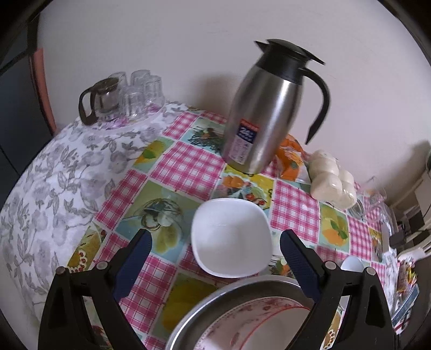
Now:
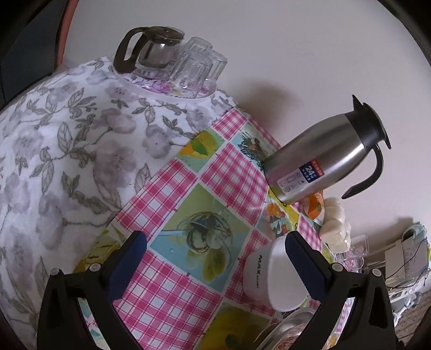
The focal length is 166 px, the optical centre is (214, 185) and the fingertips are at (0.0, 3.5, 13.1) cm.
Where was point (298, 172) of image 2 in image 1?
[238, 138]
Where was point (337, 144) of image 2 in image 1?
[261, 94]
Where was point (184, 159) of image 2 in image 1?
[136, 167]
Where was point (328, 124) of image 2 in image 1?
[245, 82]
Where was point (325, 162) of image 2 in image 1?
[263, 116]
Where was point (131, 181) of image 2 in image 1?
[102, 192]
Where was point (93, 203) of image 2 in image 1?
[81, 212]
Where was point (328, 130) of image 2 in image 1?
[247, 87]
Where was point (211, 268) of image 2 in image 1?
[163, 242]
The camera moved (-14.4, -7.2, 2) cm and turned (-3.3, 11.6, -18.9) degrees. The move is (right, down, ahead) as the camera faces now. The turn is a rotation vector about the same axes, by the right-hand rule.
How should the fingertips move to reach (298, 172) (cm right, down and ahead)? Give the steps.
Same point in image 1: (238, 138)
Lens distortion: too large to triangulate
Depth ≈ 28.0 cm
Right of the camera ≈ 15.7 cm
Down from the camera ≈ -2.3 cm
Offset = (right, down, depth) - fingertips = (15.7, -2.3, 28.0) - (0.0, 3.5, 13.1) = (15.7, -5.8, 14.9) cm
Between the fingers? no
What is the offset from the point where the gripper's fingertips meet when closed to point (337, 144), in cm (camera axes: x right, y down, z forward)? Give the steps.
Same point in image 1: (261, 94)
Lens distortion: too large to triangulate
Depth ≈ 21.9 cm
Right of the camera ≈ 20.9 cm
Down from the camera ≈ -6.9 cm
Offset = (right, down, depth) - fingertips = (20.9, -6.9, 21.9) - (0.0, 3.5, 13.1) = (20.9, -10.4, 8.8) cm
Between the fingers? no
